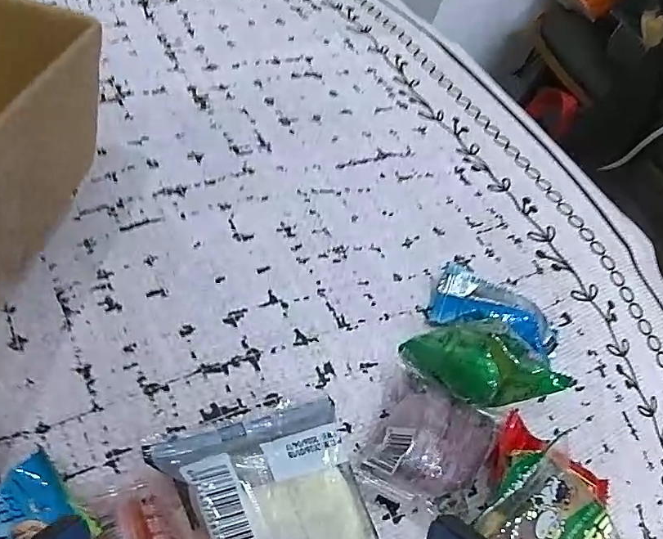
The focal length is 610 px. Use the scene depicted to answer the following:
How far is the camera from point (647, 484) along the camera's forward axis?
25.6 centimetres

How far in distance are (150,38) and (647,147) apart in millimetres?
571

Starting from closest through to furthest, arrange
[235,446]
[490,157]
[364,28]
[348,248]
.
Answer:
[235,446]
[348,248]
[490,157]
[364,28]

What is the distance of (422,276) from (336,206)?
54 millimetres

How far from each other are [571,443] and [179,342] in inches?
7.10

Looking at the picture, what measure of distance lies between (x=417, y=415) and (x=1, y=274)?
6.27 inches

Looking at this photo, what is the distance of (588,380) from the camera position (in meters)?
0.278

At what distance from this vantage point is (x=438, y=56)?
427 mm

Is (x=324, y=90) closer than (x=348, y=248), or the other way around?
(x=348, y=248)

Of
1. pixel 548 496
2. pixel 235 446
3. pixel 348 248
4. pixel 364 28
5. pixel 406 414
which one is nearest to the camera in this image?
pixel 235 446

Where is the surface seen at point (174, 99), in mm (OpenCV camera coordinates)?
(-84, -96, 320)

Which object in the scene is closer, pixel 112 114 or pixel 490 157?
pixel 112 114

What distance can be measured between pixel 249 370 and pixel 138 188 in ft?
0.353

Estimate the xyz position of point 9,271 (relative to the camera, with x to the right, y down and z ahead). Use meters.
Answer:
(-0.116, -0.003, 0.199)

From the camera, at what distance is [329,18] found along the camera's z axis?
41.9 centimetres

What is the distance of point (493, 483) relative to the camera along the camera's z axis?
0.213m

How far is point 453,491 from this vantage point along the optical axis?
0.672 feet

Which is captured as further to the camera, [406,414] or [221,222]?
[221,222]

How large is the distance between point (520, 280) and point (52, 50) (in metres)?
0.241

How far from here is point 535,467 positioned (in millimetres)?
205

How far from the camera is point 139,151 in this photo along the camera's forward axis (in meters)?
0.287

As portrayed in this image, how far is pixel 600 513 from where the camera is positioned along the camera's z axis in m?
0.204

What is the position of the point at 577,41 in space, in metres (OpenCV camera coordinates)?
(0.344, -0.327, 0.758)
